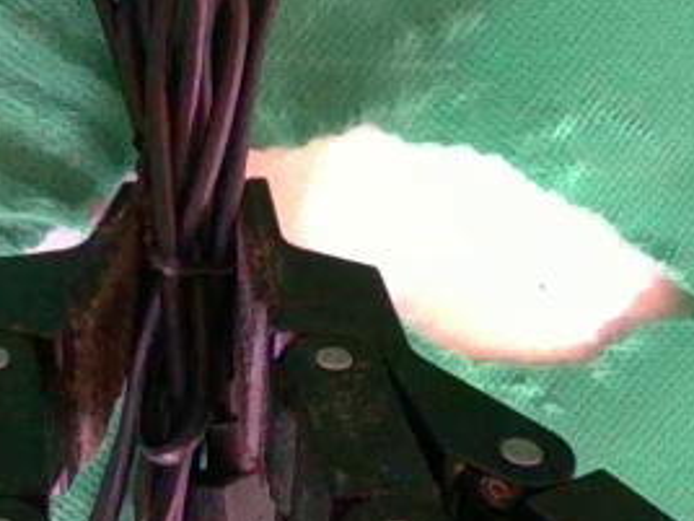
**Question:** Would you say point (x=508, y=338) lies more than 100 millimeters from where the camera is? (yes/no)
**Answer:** yes

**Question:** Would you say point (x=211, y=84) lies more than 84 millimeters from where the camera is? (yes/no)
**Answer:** yes

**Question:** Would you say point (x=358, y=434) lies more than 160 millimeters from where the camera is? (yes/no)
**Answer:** no

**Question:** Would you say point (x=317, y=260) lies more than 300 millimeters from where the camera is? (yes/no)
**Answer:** no

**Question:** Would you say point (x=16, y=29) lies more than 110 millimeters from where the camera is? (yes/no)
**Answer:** yes

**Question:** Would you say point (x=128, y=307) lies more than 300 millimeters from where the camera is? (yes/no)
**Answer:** no

